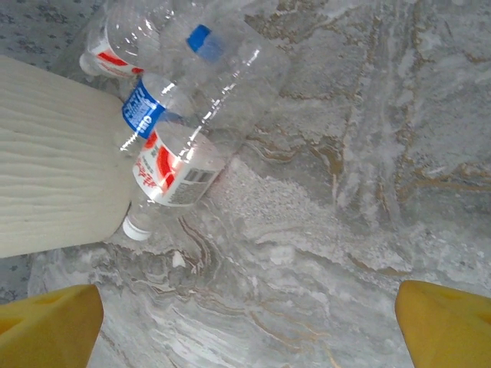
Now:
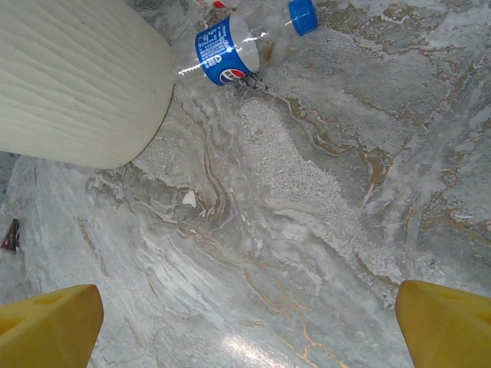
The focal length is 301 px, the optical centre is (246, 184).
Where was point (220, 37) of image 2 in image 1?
[140, 99]
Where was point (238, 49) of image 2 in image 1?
[162, 102]
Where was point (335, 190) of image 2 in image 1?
[302, 196]
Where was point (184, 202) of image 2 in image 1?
[174, 265]
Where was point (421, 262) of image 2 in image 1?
[416, 237]
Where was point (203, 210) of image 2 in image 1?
[193, 266]
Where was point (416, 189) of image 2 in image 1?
[377, 162]
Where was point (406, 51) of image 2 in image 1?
[311, 33]
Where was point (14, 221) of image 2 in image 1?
hidden
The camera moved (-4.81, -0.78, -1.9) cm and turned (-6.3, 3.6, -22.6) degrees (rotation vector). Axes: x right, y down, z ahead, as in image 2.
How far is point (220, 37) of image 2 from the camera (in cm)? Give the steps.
In image 1: (140, 99)
Lens distortion: small
With the camera's turn undone = (140, 99) rotated by (6.3, -3.6, 22.6) degrees = (164, 19)
Shift in x = 164 - 220 = -56 px
Pixels from centre = 164 - 246 = -82 px
Depth = (focal length * move right - pixels from centre * move ahead) / shift = (301 * (-4.81) - (-82) * (-1.9)) / (-56) = (-1447.81 - 155.8) / (-56) = -1603.61 / (-56) = 28.6 cm
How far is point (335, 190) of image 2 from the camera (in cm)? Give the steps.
In image 1: (302, 196)
Lens distortion: small
With the camera's turn undone = (302, 196) rotated by (6.3, -3.6, 22.6) degrees = (281, 180)
Shift in x = 281 - 335 = -54 px
Pixels from centre = 281 - 246 = 35 px
Depth = (focal length * move right - pixels from centre * move ahead) / shift = (301 * (-4.81) - 35 * (-1.9)) / (-54) = (-1447.81 - (-66.5)) / (-54) = -1381.31 / (-54) = 25.6 cm
